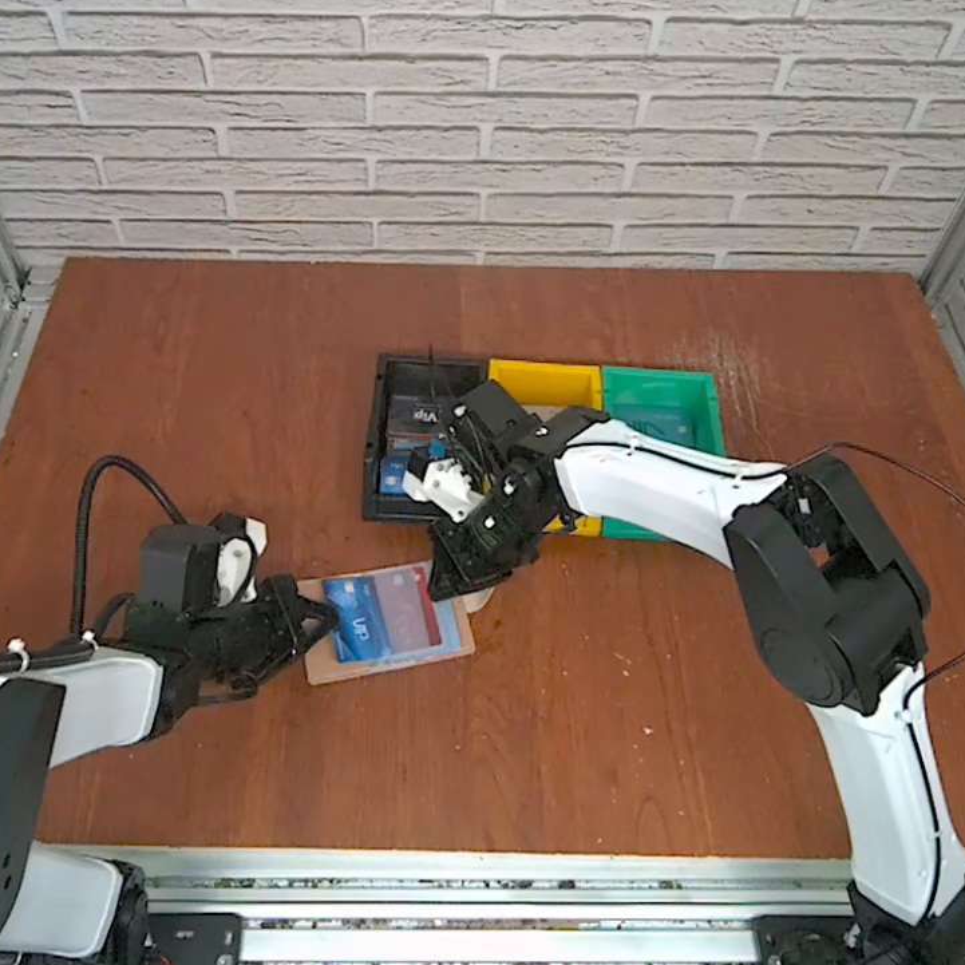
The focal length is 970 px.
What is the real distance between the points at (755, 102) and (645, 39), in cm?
15.8
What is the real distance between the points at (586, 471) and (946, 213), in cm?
77.9
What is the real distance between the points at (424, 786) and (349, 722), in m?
0.089
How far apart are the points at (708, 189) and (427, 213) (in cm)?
34.7
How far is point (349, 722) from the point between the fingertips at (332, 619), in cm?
9.4
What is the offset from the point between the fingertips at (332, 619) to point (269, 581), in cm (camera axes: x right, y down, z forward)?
-4.5, -5.4, -8.9
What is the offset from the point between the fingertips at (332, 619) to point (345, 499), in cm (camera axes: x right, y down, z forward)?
0.3, -9.9, 11.0
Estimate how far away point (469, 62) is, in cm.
105.9
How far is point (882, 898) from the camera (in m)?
0.656
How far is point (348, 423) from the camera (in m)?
1.096
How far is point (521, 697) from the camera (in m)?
0.900
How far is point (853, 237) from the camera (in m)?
1.253
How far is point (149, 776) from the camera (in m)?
0.849
